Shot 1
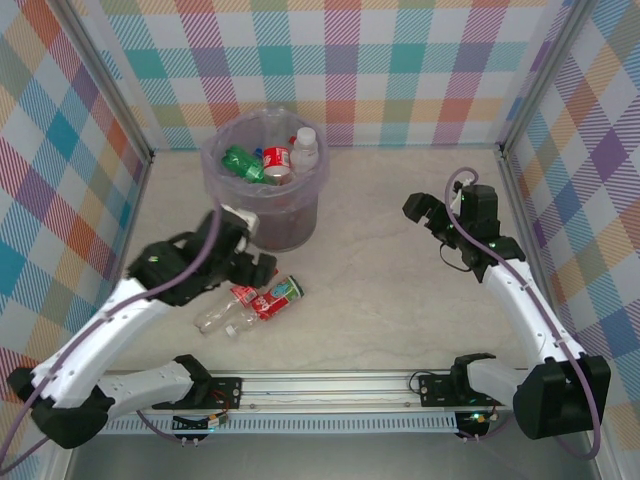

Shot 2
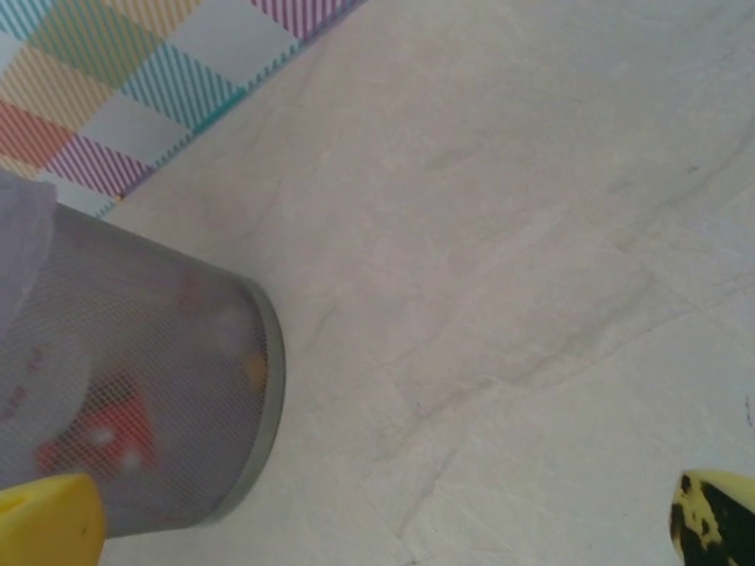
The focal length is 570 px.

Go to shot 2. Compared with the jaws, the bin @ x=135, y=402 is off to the left.
